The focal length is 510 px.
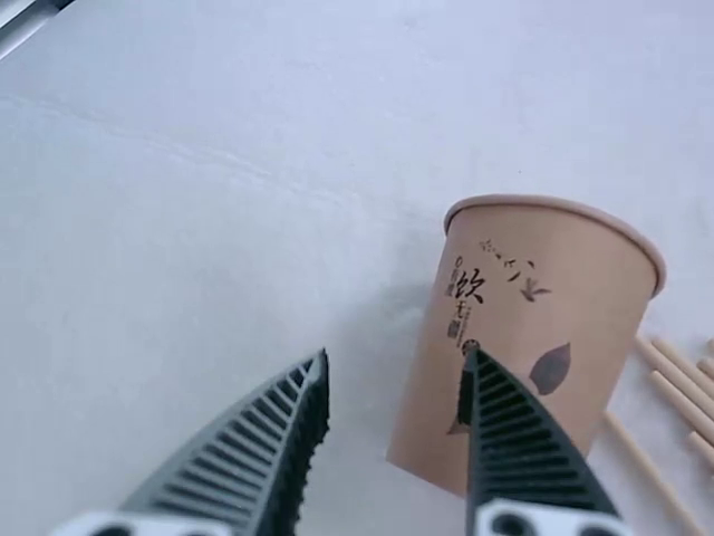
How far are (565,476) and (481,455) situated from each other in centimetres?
1.5

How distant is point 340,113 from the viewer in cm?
24.1

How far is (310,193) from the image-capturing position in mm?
223

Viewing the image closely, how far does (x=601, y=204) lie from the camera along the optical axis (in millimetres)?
202

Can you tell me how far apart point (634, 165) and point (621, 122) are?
2.3 cm

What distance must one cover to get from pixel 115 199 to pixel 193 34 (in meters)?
0.108

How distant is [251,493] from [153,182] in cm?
18.4

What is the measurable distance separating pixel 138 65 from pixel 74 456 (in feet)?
0.651

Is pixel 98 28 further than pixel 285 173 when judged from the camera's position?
Yes

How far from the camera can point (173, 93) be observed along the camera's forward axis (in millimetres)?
262

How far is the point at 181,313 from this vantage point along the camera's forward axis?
0.206 metres

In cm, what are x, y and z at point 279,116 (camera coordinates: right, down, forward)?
(-3.2, -7.0, 24.6)

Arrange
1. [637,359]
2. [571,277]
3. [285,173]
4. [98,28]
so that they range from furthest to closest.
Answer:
1. [98,28]
2. [285,173]
3. [637,359]
4. [571,277]

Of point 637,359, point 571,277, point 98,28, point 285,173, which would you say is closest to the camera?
point 571,277

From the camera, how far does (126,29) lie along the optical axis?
290 millimetres

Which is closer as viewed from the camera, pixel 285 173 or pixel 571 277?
pixel 571 277

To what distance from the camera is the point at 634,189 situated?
203mm

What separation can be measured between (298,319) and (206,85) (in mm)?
140

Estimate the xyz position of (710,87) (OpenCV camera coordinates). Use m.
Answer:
(0.159, -0.076, 0.219)

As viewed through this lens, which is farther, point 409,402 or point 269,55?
point 269,55

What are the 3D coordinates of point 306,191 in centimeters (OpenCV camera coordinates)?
(-1.7, -3.1, 22.4)

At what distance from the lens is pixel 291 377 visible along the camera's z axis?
0.398 feet

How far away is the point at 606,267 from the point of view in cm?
13.9
